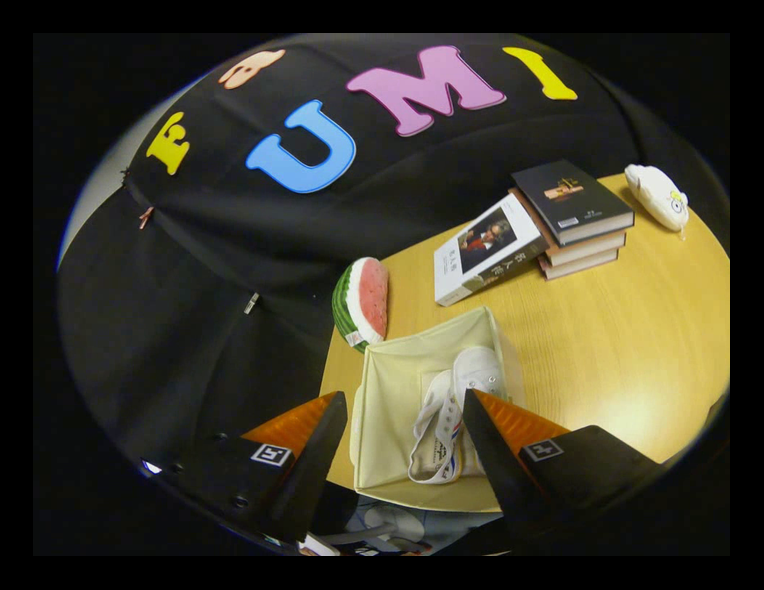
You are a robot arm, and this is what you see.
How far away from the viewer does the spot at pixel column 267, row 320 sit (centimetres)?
99.0
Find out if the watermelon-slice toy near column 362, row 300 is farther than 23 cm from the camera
yes
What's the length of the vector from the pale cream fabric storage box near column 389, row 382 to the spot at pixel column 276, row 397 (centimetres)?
72.4
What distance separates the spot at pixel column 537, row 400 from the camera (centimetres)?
27.7
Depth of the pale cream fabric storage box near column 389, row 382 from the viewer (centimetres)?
36.1
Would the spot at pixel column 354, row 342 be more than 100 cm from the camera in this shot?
no
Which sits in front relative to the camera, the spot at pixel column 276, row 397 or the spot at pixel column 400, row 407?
spot at pixel column 400, row 407
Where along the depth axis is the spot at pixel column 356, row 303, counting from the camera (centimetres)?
56.8
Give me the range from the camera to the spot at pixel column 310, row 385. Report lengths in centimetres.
95.4
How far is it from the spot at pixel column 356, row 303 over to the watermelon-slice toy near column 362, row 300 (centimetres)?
1.8
